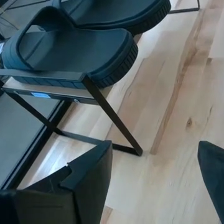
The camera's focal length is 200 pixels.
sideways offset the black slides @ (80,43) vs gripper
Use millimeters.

left by 79

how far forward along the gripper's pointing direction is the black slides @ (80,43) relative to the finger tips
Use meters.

0.157

